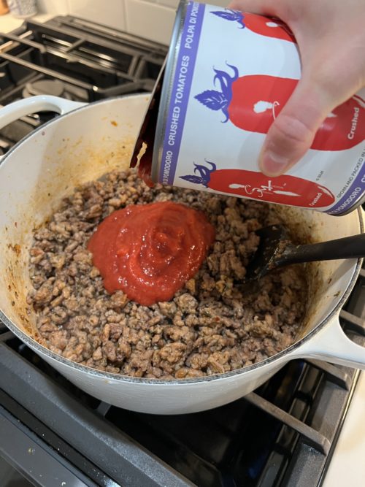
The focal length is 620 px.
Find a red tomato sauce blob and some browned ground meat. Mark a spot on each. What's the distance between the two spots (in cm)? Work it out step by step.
Red tomato sauce blob: at (150, 250), depth ≈ 52.7 cm
Browned ground meat: at (171, 325), depth ≈ 50.4 cm
Gap in the image plane ≈ 6.3 cm
Depth gap = 52.7 - 50.4 = 2.3 cm
Straight-line distance = sqrt(gap in the image plane^2 + depth gap^2) = sqrt(6.3^2 + 2.3^2) = 6.7 cm
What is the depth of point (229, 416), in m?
0.477
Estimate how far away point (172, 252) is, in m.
0.526
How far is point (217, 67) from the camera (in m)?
0.387
